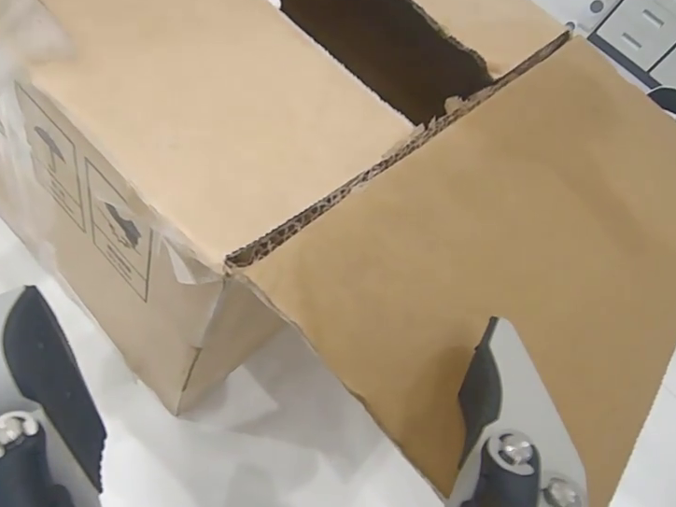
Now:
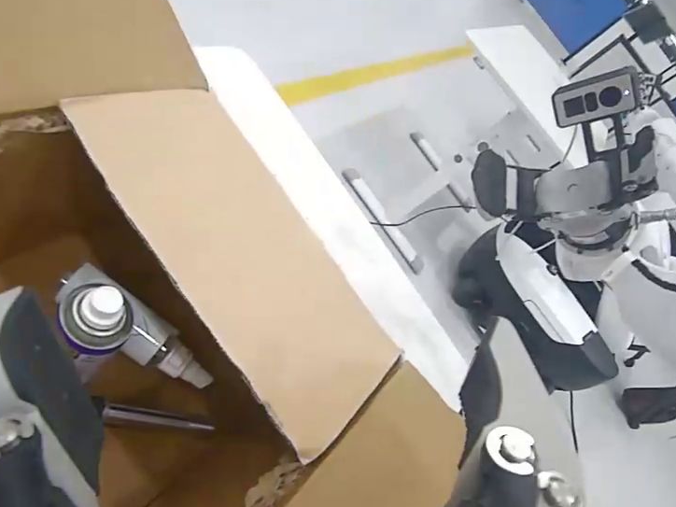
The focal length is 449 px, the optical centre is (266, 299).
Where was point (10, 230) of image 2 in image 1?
hidden
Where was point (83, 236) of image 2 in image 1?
hidden
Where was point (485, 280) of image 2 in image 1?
hidden
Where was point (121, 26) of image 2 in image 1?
out of view
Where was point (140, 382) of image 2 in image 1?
hidden
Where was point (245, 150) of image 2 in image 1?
out of view
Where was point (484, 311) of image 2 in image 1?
hidden
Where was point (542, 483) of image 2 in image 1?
on the gripper
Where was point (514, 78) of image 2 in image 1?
out of view
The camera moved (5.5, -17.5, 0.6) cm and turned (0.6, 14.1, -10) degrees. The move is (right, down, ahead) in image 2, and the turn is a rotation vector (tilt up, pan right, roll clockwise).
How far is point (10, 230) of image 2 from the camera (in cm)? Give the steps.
Same point in image 1: hidden, so can't triangulate
Depth ≈ 29.8 cm
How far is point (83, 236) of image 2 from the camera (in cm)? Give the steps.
Same point in image 1: hidden, so can't triangulate
Depth ≈ 38.0 cm
